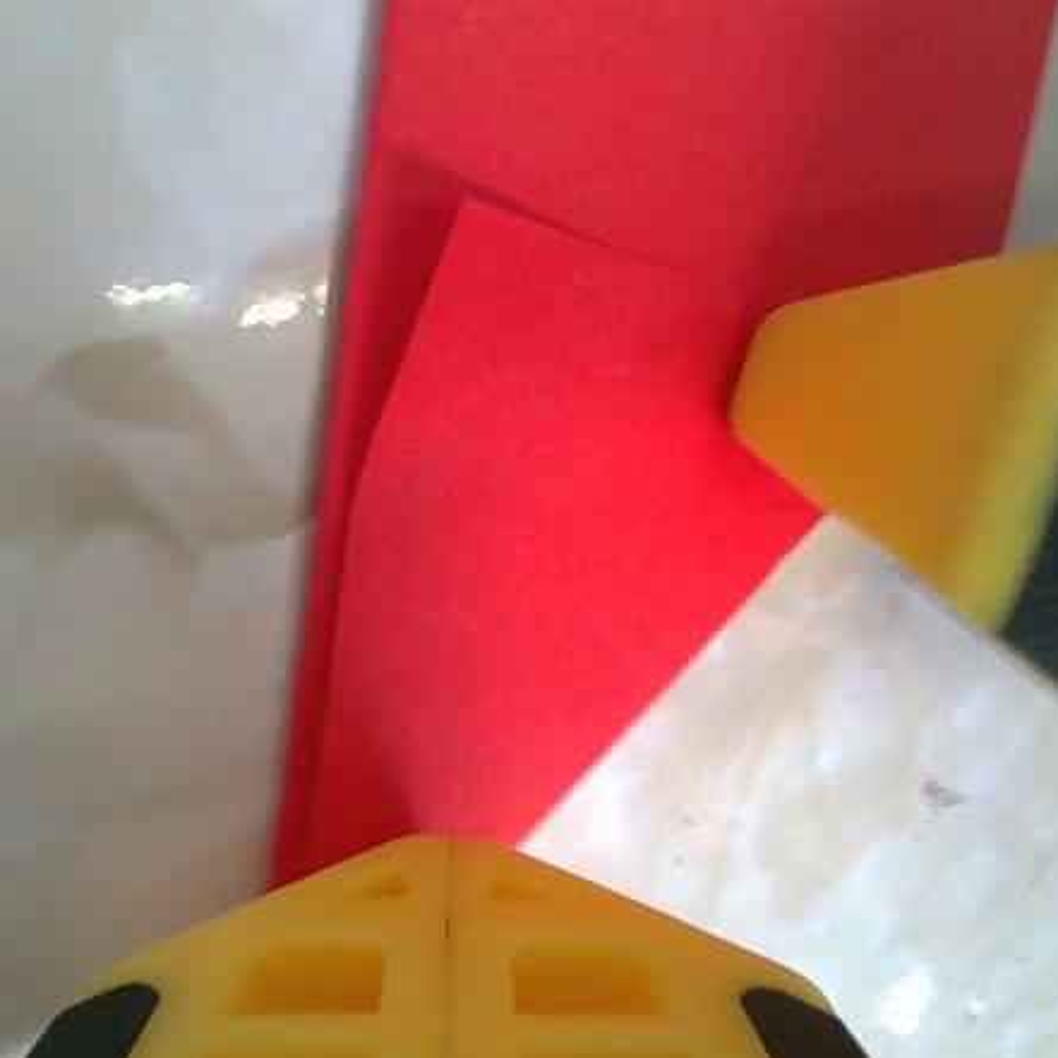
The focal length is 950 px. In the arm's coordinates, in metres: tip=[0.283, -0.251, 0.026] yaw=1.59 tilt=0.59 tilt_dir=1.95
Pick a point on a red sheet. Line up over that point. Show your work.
Red sheet: pixel (771, 128)
Where the gripper would land: (401, 839)
Error right in the picture ≈ 0.047 m
Error up in the picture ≈ 0.076 m
Picture right, in the arm's axes = (cos(yaw), sin(yaw)) = (cos(1.59), sin(1.59)) = (-0.019, 1.000)
Picture up, in the arm's axes = (-sin(yaw), cos(yaw)) = (-1.000, -0.019)
Move = error right × picture right + error up × picture up = 0.047 × (-0.019, 1.000) + 0.076 × (-1.000, -0.019) = (-0.077, 0.046) m
Target = tip + move = (0.283, -0.251) + (-0.077, 0.046) = (0.206, -0.205) m
Distance to move = √((-0.077)² + 0.046²) = 0.090 m
Lined up before moving (within 0.02 m)? 0.090 ≥ 0.02, so no
